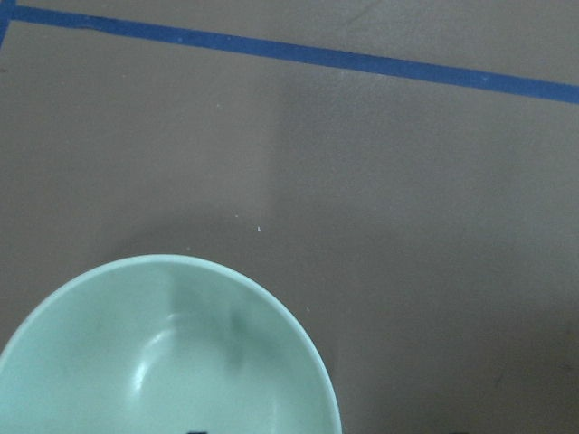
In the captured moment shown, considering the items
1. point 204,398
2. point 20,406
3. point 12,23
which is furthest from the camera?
point 12,23

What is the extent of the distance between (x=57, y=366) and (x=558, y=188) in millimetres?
247

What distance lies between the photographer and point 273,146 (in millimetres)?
221

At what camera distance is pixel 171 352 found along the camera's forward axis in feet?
0.660

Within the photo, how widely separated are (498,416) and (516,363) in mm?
26

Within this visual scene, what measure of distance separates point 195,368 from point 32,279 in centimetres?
10.0

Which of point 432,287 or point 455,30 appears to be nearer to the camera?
point 432,287

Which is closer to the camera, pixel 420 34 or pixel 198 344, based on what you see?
pixel 198 344

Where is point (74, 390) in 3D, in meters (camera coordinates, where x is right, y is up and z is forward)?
(-0.095, -0.077, 0.184)

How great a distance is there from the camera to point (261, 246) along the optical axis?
213 millimetres

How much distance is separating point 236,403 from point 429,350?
95 mm

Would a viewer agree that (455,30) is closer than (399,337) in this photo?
No

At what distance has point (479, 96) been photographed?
0.218 m

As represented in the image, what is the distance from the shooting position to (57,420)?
0.178m

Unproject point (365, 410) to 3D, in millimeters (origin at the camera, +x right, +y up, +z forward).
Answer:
(35, -91, 196)

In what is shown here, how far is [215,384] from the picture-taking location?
7.84 inches

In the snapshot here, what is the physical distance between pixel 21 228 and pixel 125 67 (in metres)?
0.105

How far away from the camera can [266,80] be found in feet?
0.748

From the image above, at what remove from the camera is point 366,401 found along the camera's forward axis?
0.645 ft

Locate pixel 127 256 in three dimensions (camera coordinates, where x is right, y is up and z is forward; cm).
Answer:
(-8.5, -2.1, 21.7)

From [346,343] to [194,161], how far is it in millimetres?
121

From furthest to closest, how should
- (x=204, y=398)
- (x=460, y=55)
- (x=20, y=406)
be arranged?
(x=460, y=55), (x=204, y=398), (x=20, y=406)

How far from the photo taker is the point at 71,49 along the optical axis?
0.787 ft
